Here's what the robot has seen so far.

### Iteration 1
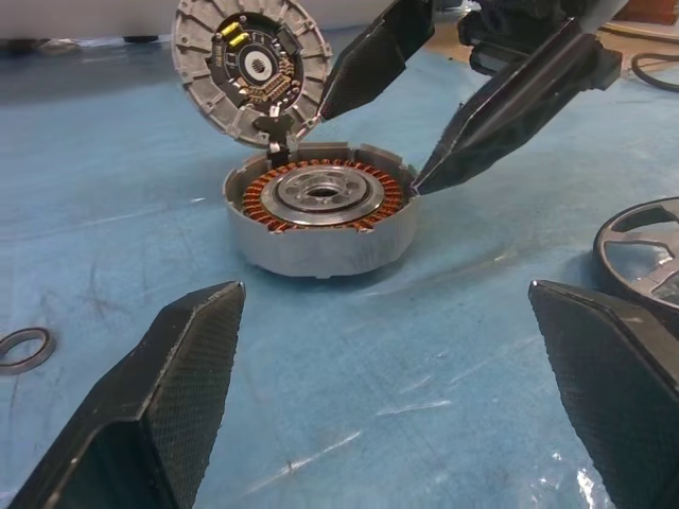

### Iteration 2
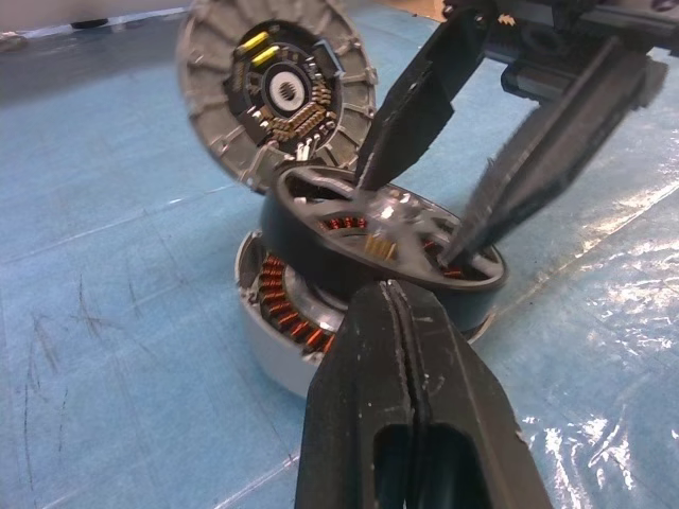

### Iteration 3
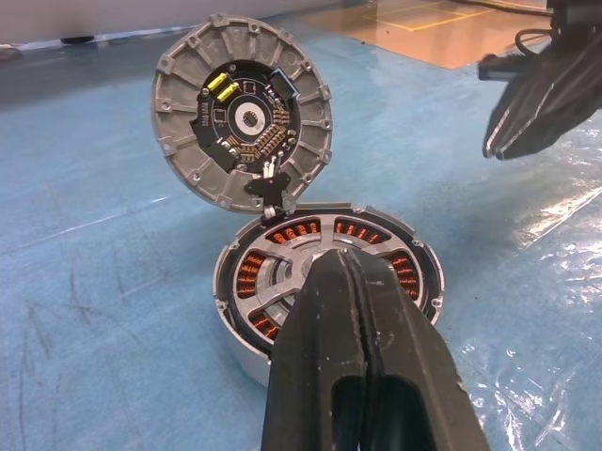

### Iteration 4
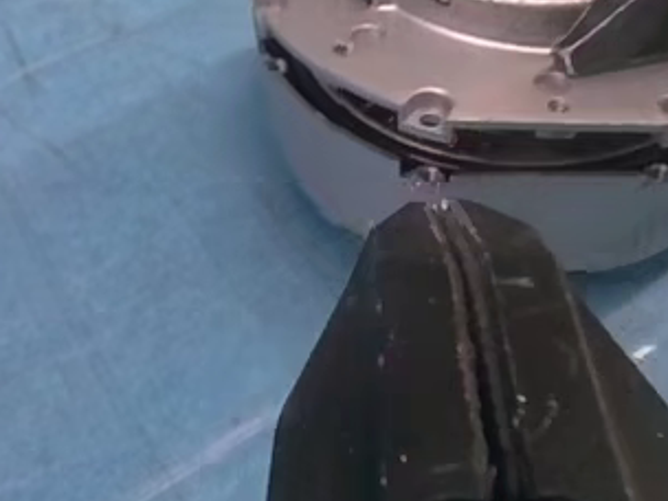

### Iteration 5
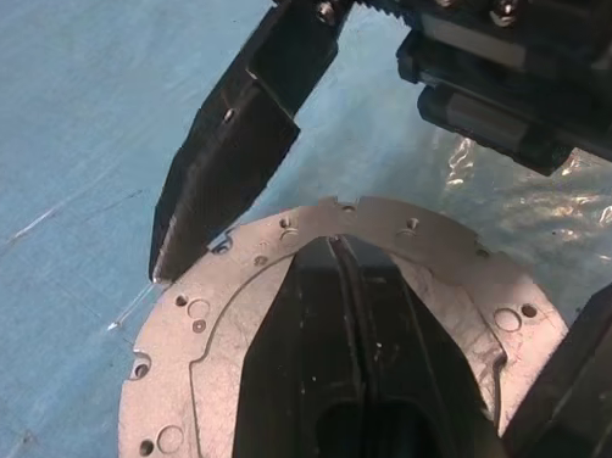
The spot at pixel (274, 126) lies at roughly 11.4 centimeters from the camera.
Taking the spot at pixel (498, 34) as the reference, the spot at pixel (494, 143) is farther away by 3.7 centimeters.
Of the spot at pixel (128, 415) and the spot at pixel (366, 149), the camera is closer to the spot at pixel (128, 415).
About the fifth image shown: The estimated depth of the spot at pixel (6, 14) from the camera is 26.3 centimeters.
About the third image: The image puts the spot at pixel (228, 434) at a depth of 14.1 centimeters.
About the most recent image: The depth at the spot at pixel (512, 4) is 7.3 centimeters.
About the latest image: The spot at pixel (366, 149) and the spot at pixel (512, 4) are 11.1 centimeters apart.
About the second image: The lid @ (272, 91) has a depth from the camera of 17.9 centimeters.
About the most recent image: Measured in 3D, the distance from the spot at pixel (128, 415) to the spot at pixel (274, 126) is 7.4 centimeters.
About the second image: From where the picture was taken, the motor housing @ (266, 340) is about 13.8 centimeters away.
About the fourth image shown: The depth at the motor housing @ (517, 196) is 12.8 centimeters.
